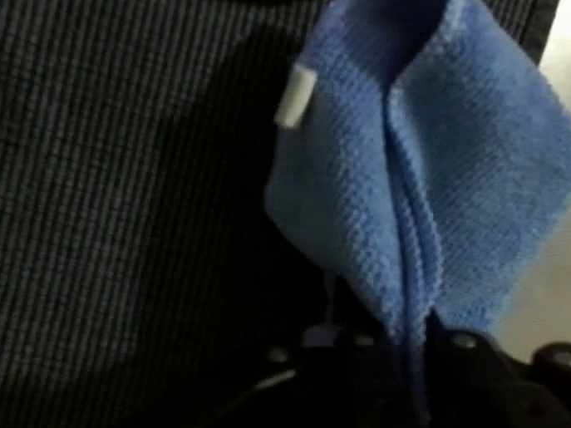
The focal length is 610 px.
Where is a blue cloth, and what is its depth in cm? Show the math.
Location: (434, 160)
Endpoints: (311, 36), (519, 272)
Apparent size = √((519 − 311)² + (272 − 36)²) = 315 px
Real size ≈ 7.9 cm
Distance from the camera = focal length × real size / apparent size = 610 × 7.9 / 315 = 15.3 cm
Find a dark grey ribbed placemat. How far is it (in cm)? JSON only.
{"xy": [17, 254], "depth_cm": 16.0}
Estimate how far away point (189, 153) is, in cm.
16.9
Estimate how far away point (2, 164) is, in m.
0.157
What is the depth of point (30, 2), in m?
0.154
